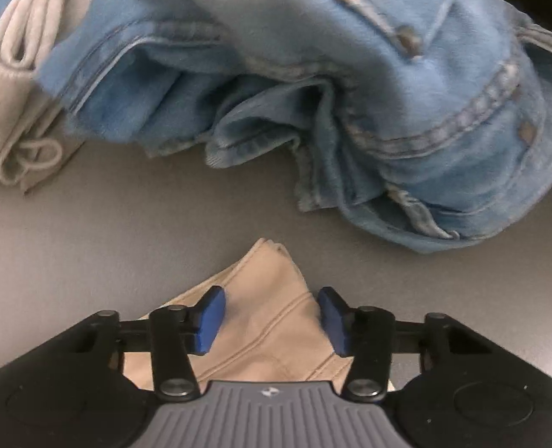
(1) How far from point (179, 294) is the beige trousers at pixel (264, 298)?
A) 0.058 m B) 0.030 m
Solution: A) 0.058 m
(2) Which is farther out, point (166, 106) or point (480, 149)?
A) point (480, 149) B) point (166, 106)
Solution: B) point (166, 106)
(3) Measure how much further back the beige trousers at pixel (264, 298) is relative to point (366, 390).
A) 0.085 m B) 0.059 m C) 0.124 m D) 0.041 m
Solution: A) 0.085 m
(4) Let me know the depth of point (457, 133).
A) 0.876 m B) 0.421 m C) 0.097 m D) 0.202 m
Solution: C) 0.097 m
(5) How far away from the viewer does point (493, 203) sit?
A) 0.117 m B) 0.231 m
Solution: A) 0.117 m
